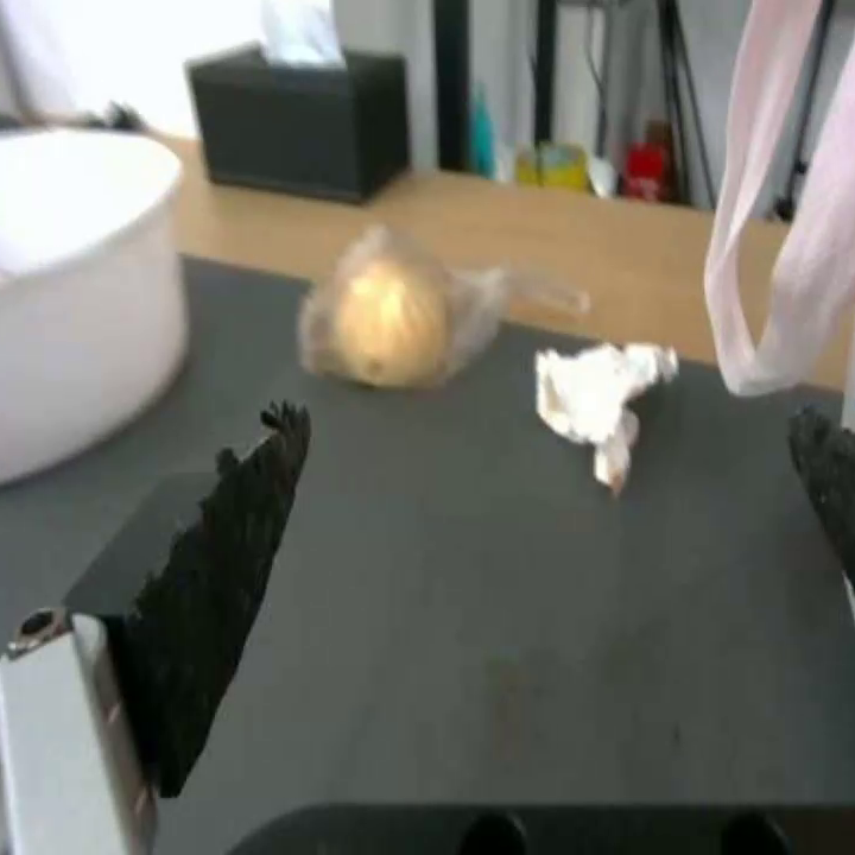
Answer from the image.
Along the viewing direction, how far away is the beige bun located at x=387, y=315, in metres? 0.362
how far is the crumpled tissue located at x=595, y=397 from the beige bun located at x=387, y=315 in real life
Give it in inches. 5.4
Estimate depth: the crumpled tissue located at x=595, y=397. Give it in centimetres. 31.9
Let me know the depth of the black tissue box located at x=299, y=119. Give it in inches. 23.3
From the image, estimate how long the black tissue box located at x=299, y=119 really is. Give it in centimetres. 23.0
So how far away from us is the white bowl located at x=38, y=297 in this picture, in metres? 0.276
